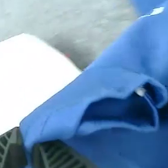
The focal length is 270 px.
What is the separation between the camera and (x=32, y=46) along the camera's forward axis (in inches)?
12.23

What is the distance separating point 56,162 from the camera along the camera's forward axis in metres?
0.104

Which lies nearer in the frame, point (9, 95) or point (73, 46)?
point (9, 95)

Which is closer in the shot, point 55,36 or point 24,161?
point 24,161

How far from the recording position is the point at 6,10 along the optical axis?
1.540 feet

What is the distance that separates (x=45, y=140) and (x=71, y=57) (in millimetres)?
286

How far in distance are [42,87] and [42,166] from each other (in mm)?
183

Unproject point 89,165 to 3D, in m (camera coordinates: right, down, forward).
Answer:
(0.002, 0.030, 0.101)

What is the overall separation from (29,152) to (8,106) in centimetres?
17.0

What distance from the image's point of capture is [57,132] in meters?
0.118

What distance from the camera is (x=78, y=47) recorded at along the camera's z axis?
1.311 ft

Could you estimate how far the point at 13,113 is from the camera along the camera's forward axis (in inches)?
11.03

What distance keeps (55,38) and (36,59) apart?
122mm

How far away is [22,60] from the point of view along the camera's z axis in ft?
0.975

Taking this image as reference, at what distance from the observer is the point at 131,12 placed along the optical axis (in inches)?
15.67

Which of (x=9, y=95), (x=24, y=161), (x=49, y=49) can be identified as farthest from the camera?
(x=49, y=49)

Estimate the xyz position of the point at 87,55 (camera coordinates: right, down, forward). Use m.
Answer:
(0.004, -0.041, 0.391)
